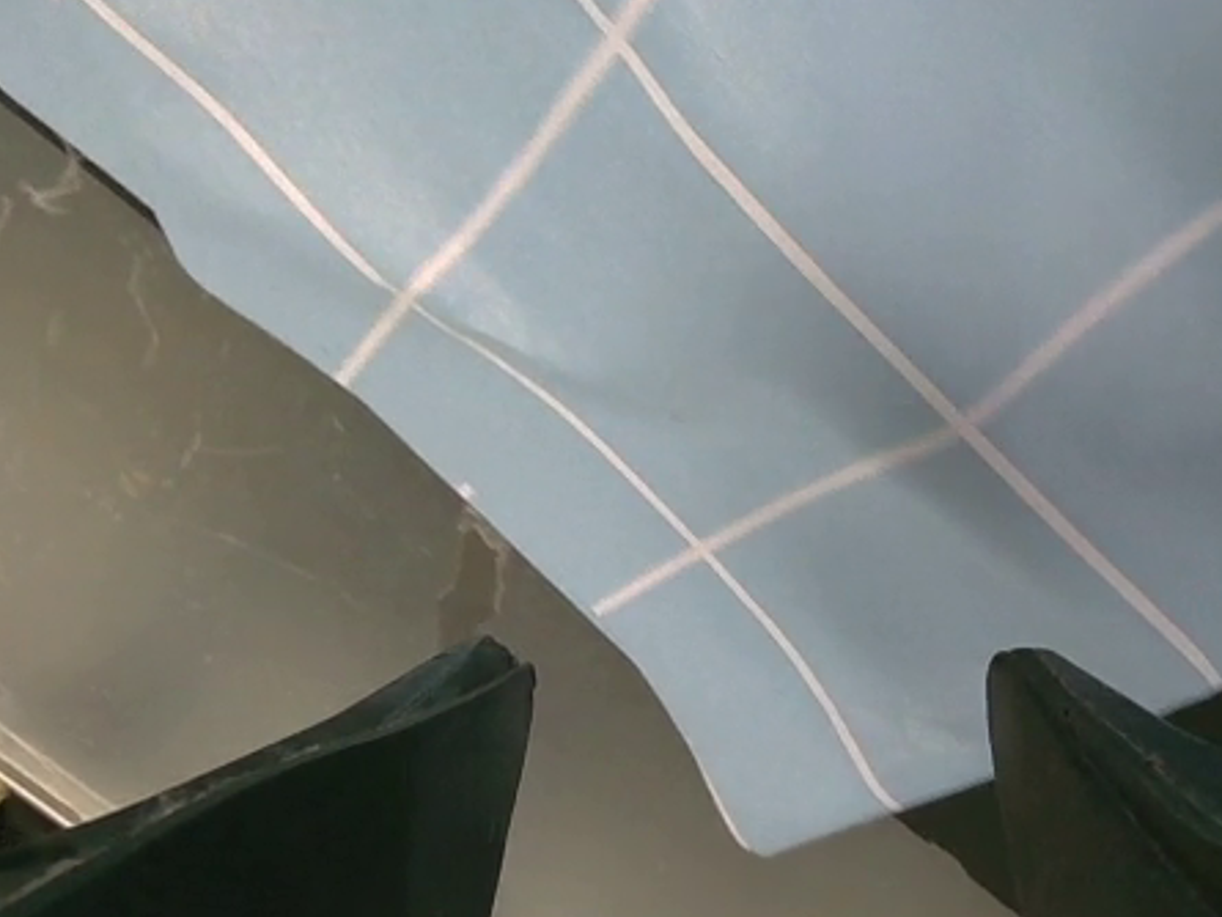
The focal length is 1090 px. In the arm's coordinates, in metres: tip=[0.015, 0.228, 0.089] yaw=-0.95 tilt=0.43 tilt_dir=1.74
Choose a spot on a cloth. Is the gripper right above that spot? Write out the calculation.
Cloth: pixel (904, 281)
Going straight down, the gripper lands at: (917, 398)
Offset right in the picture ~ -0.004 m
Offset up in the picture ~ 0.024 m
Picture right, in the arm's axes = (cos(yaw), sin(yaw)) = (cos(-0.95), sin(-0.95)) = (0.582, -0.813)
Picture up, in the arm's axes = (-sin(yaw), cos(yaw)) = (0.813, 0.582)
Move = offset right * picture right + offset up * picture up = -0.004 * (0.582, -0.813) + 0.024 * (0.813, 0.582) = (0.017, 0.017) m
Target = tip + move = (0.015, 0.228) + (0.017, 0.017) = (0.032, 0.245) m
Length of the move = sqrt(0.017**2 + 0.017**2) = 0.024 m
Lined up (within 0.02 m)? 0.024 >= 0.02, so no
